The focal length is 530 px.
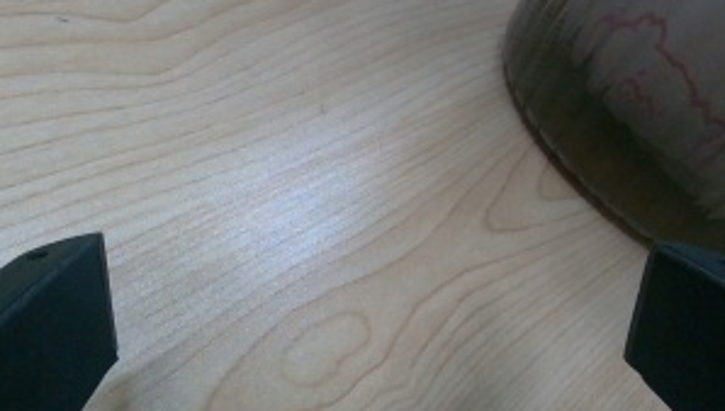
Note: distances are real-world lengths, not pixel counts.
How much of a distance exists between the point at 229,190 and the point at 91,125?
1.59 inches

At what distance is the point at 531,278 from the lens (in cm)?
15.3

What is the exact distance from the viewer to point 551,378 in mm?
134

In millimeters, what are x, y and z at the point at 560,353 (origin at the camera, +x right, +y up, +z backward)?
(51, -39, -139)

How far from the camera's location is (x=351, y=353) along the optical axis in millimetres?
120

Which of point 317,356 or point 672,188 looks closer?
point 317,356

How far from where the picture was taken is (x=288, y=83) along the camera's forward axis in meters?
0.170

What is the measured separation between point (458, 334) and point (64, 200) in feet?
0.330

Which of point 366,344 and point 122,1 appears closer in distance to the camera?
point 366,344

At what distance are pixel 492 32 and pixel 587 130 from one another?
0.254 ft

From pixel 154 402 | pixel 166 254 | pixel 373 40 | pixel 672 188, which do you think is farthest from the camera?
pixel 373 40

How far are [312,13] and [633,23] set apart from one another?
105mm

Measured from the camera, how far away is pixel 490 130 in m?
0.190

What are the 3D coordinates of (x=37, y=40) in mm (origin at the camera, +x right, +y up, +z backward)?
(-93, 48, -147)

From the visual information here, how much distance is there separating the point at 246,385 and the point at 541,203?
112 mm

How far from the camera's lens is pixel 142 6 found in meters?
0.171

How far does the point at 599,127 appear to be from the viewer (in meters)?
0.172

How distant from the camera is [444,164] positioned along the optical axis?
171 millimetres

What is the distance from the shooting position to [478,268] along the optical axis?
149 mm

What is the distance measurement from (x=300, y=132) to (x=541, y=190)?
8.1cm

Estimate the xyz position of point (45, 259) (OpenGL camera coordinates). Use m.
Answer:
(-0.046, -0.008, -0.072)

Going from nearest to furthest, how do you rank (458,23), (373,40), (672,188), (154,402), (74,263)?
(74,263) < (154,402) < (672,188) < (373,40) < (458,23)

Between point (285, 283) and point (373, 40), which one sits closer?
point (285, 283)
